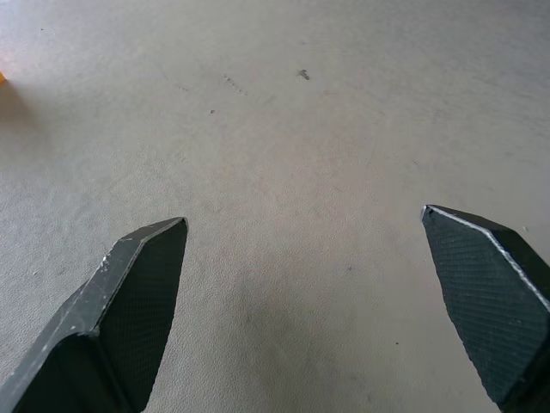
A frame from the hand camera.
**closer to camera: the point at (50, 105) or the point at (123, 374)?
A: the point at (123, 374) B: the point at (50, 105)**
A

**What distance is the point at (411, 15) from the camera at?
A: 21.6 centimetres B: 38.6 centimetres**
A

**Pick the nearer of the point at (526, 107) and the point at (434, 50).
A: the point at (434, 50) B: the point at (526, 107)**
B

**More than 4.9 centimetres between the camera and the point at (100, 235)?
A: No B: Yes**
B

**Estimate how far from the lens the point at (313, 314) is.
A: 10.3 centimetres B: 18.5 centimetres**
A

**In three-dimensional space, how far apart are the point at (526, 107) and the point at (123, 374)?
A: 31.1 centimetres B: 20.3 centimetres**
B

**Could you tell me how far apart the point at (50, 105) and the point at (434, 50) really are?
A: 30.0 centimetres B: 44.7 centimetres C: 66.5 centimetres D: 20.2 centimetres**
D

